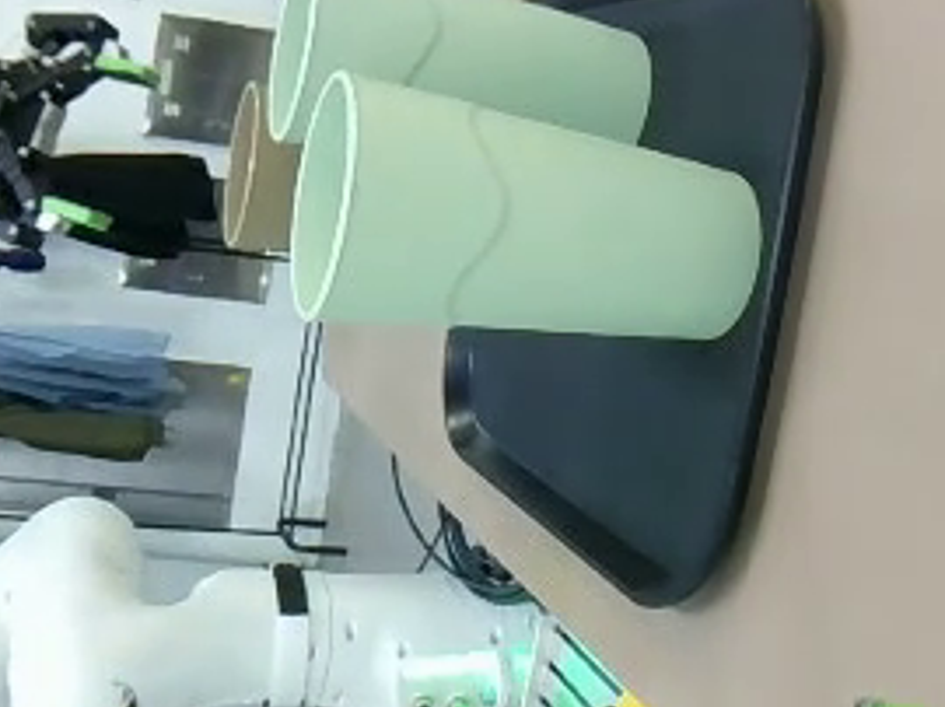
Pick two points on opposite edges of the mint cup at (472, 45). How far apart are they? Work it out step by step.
Physical span ~ 16.7 cm
Edges: (275, 43), (646, 47)
Span in pixels = sqrt((646 - 275)**2 + (47 - 43)**2) = 371 px
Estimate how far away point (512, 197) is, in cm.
41.1
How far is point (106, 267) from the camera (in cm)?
418.2
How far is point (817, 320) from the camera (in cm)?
41.9
